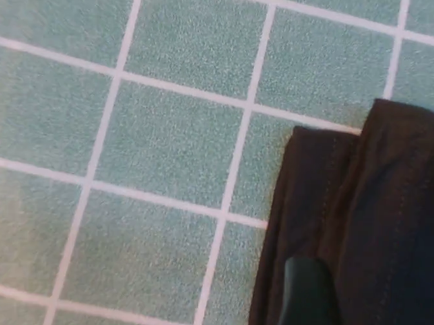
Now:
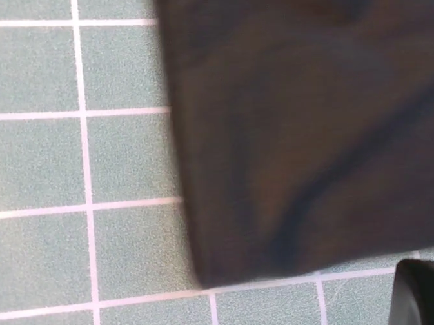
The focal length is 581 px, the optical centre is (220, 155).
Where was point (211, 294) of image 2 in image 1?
out of view
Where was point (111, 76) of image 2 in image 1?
out of view
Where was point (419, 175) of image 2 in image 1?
out of view
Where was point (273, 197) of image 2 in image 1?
out of view
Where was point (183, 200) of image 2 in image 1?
out of view
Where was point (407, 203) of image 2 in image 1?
out of view
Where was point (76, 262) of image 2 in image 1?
out of view
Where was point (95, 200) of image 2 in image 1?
out of view
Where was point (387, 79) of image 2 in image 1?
out of view
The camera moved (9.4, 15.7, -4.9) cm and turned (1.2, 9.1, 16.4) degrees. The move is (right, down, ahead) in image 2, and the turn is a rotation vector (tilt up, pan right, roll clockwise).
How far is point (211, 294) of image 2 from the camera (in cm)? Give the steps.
In image 1: out of view, so can't triangulate
Depth by eye: about 24.7 cm
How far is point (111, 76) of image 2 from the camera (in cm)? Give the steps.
In image 1: out of view, so can't triangulate
Depth by eye: about 25.1 cm
